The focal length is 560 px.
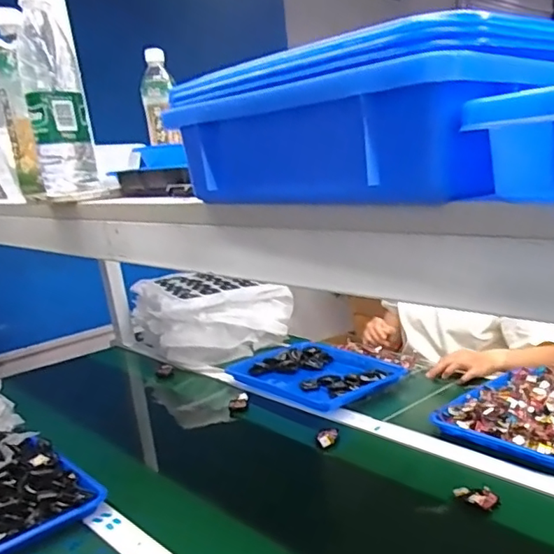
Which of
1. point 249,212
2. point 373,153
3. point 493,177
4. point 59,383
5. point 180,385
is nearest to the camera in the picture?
point 493,177

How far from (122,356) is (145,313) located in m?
0.250

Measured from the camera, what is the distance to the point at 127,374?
61.19 inches

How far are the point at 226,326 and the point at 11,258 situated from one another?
64.5cm

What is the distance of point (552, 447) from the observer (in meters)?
0.737

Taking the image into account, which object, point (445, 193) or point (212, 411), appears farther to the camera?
point (212, 411)

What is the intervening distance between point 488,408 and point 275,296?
2.138 feet

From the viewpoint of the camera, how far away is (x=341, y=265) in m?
0.349

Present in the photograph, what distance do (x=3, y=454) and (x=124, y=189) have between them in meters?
0.494

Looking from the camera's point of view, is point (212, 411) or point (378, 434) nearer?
point (378, 434)

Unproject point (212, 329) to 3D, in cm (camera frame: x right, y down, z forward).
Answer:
(-14.7, 12.5, 130.2)

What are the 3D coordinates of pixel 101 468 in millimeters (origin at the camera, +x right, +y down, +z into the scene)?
(-330, 363, 1040)

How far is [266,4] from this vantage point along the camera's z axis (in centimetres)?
231.4

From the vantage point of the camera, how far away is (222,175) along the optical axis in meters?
0.403

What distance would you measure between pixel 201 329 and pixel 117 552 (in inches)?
26.14

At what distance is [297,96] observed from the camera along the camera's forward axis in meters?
0.315

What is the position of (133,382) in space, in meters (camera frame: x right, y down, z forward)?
(-0.384, 0.290, 1.511)

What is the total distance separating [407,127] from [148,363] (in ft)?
4.309

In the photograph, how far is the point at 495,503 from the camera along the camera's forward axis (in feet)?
2.135

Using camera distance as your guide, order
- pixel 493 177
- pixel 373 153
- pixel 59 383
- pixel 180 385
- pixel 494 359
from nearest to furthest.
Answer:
pixel 493 177 → pixel 373 153 → pixel 494 359 → pixel 180 385 → pixel 59 383

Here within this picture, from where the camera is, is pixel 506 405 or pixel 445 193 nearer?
pixel 445 193

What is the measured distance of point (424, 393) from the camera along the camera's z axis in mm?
1054

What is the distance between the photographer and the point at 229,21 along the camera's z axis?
217.1 cm
